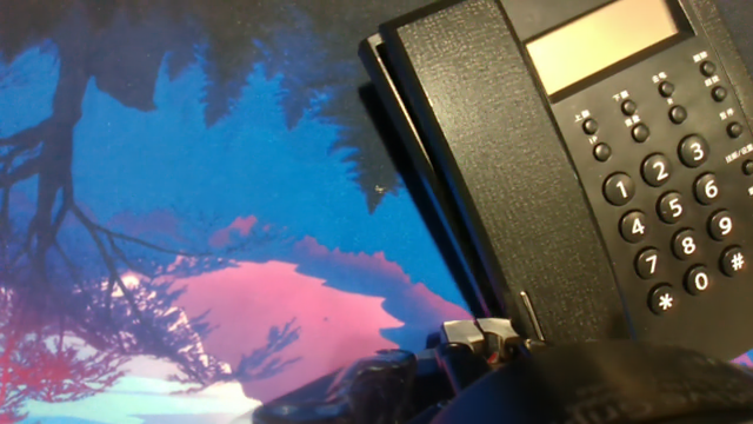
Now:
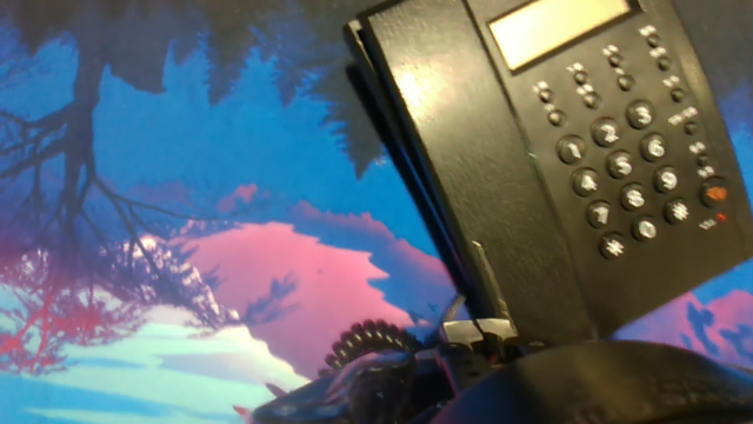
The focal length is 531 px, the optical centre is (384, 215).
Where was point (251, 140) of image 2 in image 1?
[251, 167]
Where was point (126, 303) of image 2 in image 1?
[101, 351]
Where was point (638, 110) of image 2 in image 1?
[692, 146]
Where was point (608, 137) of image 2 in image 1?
[660, 175]
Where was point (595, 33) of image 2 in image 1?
[644, 58]
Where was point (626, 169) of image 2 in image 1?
[678, 211]
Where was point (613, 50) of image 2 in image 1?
[663, 77]
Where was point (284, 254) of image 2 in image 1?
[284, 297]
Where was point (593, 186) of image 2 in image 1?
[642, 231]
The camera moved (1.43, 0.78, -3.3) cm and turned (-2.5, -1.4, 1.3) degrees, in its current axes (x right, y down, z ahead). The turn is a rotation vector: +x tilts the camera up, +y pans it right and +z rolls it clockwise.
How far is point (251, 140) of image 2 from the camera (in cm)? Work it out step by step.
Match in image 1: (251, 167)
Lens distortion: small
With the camera's turn undone = (251, 167) rotated by (2.5, 1.4, -1.3) degrees = (263, 147)
Disparity in x = 263 - 251 = 12 px
Pixels from centre = 263 - 384 = -121 px
Depth = (focal length × move right - pixels from centre × move ahead) / disparity = (531 × 1.43 - (-121) × (-3.3)) / 12 = (759.33 - 399.3) / 12 = 360.03 / 12 = 30.0 cm
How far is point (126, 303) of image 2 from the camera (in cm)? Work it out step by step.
Match in image 1: (101, 351)
Lens distortion: small
With the camera's turn undone = (101, 351) rotated by (2.5, 1.4, -1.3) degrees = (123, 331)
Disparity in y = 331 - 303 = 28 px
Pixels from centre = 331 - 215 = 116 px
Depth = (focal length × move down - pixels from centre × move ahead) / disparity = (531 × 0.78 - 116 × (-3.3)) / 28 = (414.18 - (-382.8)) / 28 = 796.98 / 28 = 28.5 cm
